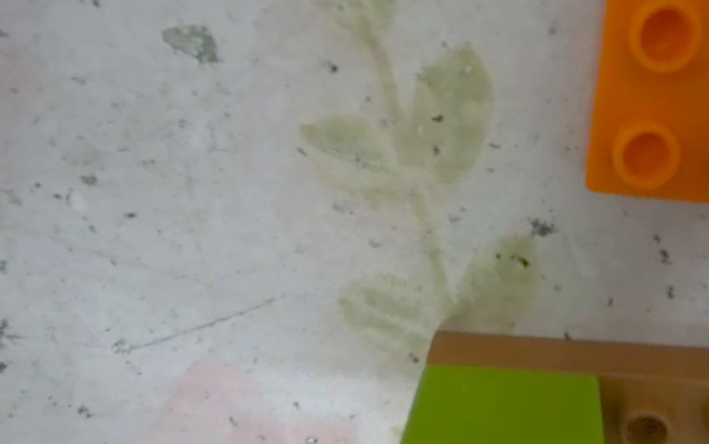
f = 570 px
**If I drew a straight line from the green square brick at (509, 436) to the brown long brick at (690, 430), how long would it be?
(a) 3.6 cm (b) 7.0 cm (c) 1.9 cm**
a

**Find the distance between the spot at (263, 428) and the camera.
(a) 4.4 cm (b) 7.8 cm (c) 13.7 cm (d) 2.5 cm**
c

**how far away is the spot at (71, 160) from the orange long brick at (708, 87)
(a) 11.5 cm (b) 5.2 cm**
a

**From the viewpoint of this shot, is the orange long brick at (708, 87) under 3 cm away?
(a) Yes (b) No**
b

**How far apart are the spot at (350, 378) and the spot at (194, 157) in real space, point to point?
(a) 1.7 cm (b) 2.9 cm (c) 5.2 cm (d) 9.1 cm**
c

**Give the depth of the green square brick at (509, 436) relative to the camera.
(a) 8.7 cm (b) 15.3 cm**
a

